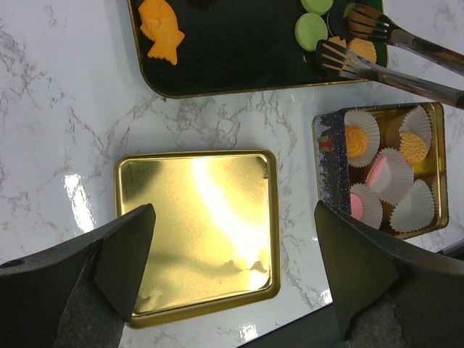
Should the end effector go left or right so it's aligned with the pink round cookie at (379, 164)? right
Should the end effector go left or right so it's aligned with the orange fish at (160, 27)? left
Estimate how far from the lens the dark tray at (239, 46) is. No need to be exact. about 316 mm
Guess how far the orange fish at (160, 27) is from the lens. No need to be exact. about 271 mm
How far ahead of your fingertips is the pink round cookie at (379, 164), counting only the way the gripper faces? No need to be exact. about 160 mm
Quick one: lateral offset from the jaws to the dark tray at (239, 46)? No need to be exact. right 6 mm
